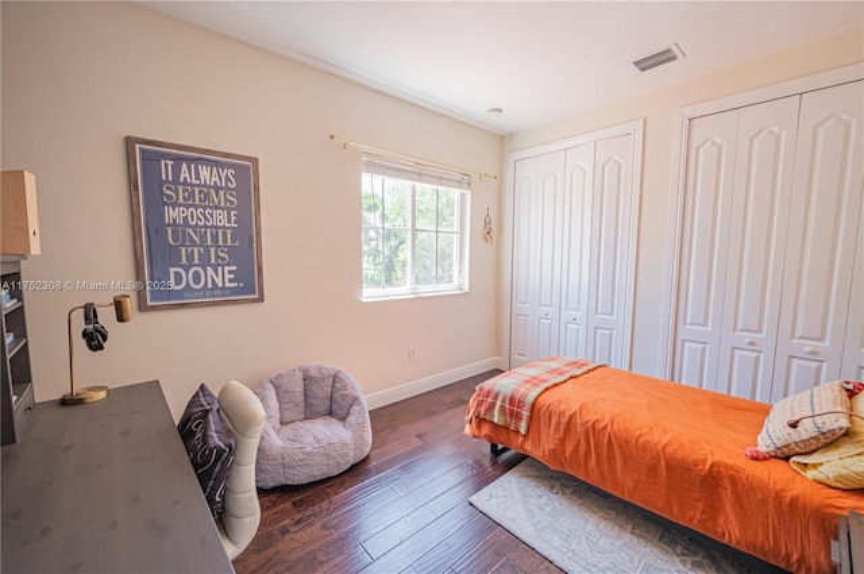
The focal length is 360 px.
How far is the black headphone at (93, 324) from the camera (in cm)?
154.8
